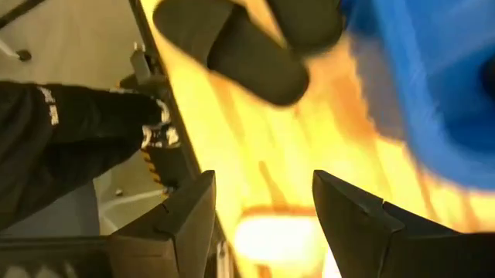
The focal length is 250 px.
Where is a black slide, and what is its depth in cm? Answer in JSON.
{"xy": [209, 27], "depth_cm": 34.8}
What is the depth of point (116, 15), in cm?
131.3
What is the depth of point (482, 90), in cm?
32.4
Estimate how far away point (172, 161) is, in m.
1.174
